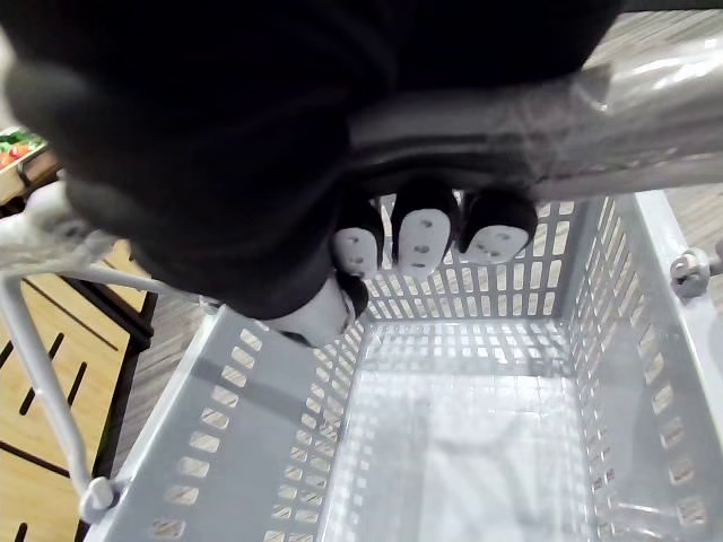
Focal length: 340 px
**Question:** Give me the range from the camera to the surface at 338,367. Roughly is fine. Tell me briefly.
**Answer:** The range from the camera to the surface at 338,367 is 36 cm.

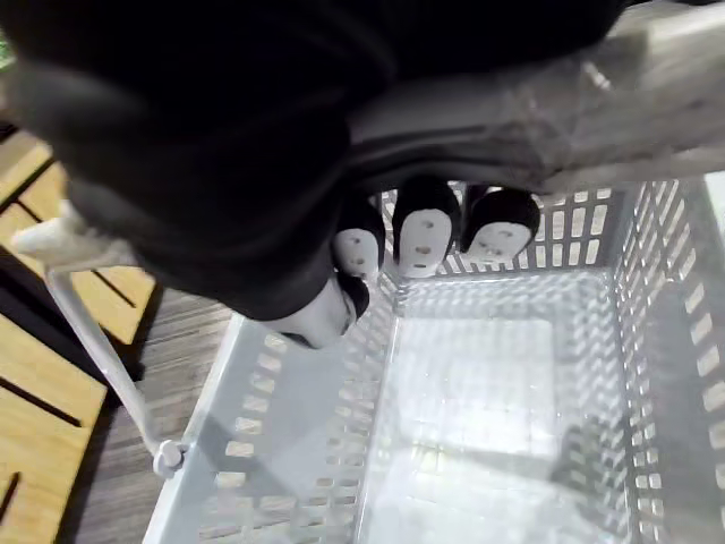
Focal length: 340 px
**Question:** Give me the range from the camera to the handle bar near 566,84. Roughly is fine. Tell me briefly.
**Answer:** The range from the camera to the handle bar near 566,84 is 6 cm.

